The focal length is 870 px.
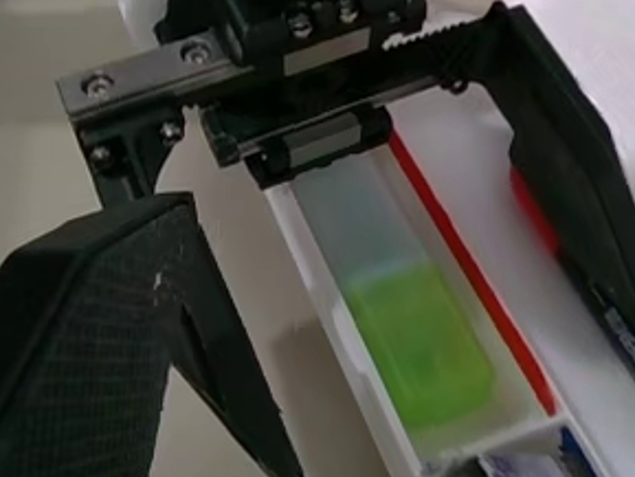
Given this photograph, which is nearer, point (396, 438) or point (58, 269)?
point (58, 269)

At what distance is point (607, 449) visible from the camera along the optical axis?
0.668ft

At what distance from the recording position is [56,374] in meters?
0.07

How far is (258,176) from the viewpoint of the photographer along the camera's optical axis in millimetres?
201

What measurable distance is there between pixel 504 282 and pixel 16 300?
175 mm

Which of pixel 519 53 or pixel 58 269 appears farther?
pixel 519 53

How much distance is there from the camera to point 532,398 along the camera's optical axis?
8.10 inches

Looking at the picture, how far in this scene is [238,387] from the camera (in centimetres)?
15.8

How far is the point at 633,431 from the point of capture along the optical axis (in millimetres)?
207

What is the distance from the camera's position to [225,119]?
7.29 inches

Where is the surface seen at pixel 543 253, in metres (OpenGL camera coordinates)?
(0.063, -0.004, -0.237)

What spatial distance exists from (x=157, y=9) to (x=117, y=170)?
39 millimetres

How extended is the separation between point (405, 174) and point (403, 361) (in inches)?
2.43

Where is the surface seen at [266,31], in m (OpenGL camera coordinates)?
(-0.009, 0.037, -0.156)

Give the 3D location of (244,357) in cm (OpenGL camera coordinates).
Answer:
(-1.2, -2.1, -15.9)

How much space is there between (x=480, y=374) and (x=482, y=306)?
24mm

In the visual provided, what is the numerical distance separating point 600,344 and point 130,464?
162mm

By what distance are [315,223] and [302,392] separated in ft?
0.14

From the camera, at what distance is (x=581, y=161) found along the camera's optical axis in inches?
7.49

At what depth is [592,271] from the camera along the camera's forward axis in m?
0.21
